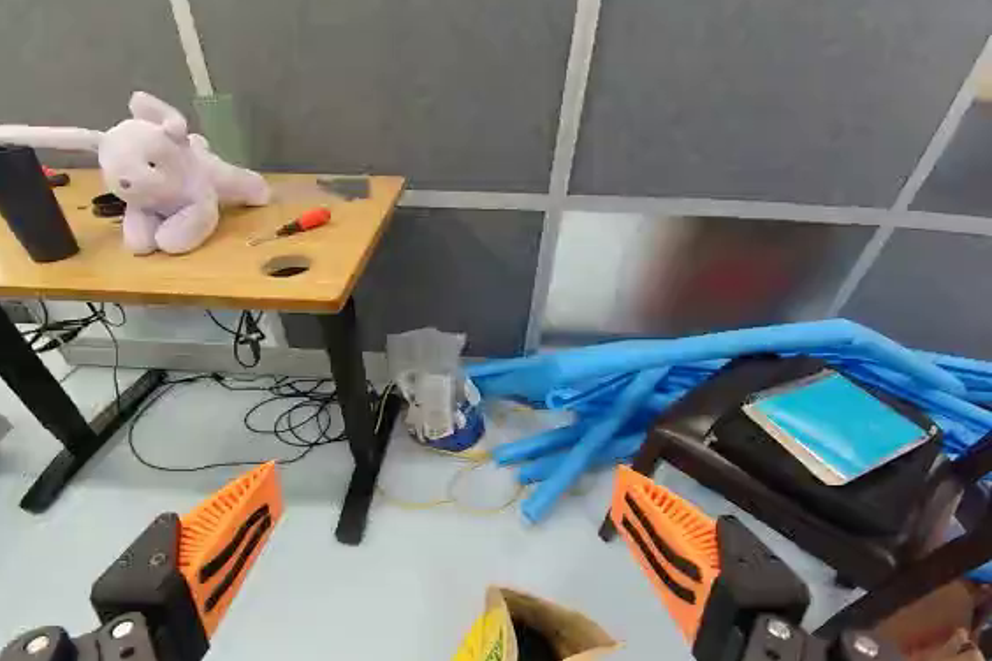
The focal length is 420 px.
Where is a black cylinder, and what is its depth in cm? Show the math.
Position in the image: (9, 171)
Endpoints: (0, 214), (48, 185)
Size in the image = sqrt((48 - 0)^2 + (214 - 185)^2) = 56 px
Actual size: about 7.9 cm
Distance from the camera = focal length * actual size / size in the image = 420 * 7.9 / 56 = 59.2 cm
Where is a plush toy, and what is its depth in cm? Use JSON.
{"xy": [160, 169], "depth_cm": 63.9}
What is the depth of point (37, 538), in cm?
105.3
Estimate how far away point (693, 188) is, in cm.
105.6
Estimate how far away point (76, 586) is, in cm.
96.9
